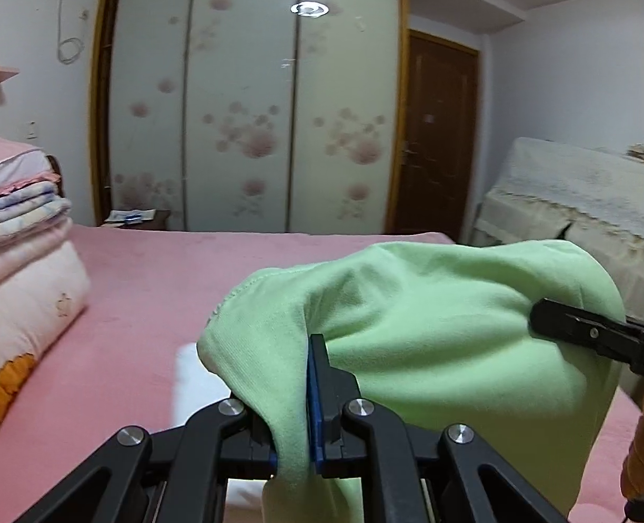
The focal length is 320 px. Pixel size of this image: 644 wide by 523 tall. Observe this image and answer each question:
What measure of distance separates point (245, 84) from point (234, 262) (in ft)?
4.227

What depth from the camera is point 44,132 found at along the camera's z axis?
1.149 metres

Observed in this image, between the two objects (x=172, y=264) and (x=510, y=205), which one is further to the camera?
(x=510, y=205)

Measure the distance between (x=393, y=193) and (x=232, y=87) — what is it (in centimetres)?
130.8

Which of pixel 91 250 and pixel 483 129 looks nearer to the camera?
pixel 91 250

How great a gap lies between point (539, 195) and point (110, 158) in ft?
9.111

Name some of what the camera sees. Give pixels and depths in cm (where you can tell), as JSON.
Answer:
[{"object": "pink bed", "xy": [162, 286], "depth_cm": 98.0}, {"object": "light green garment", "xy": [420, 328]}]

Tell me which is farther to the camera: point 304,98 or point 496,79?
point 496,79

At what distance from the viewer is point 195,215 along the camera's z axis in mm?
2091

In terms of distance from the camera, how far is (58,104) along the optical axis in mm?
1207

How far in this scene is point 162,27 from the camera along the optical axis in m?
1.546

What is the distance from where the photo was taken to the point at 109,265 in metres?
1.063

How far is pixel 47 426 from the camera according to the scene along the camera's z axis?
382mm

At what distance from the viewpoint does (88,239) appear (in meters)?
1.245

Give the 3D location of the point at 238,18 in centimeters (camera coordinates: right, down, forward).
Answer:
(-49.4, -158.8, 160.9)

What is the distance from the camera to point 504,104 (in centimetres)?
235.7

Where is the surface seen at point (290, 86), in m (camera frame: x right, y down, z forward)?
(-0.180, -1.120, 1.853)

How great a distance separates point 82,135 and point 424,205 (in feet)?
9.536
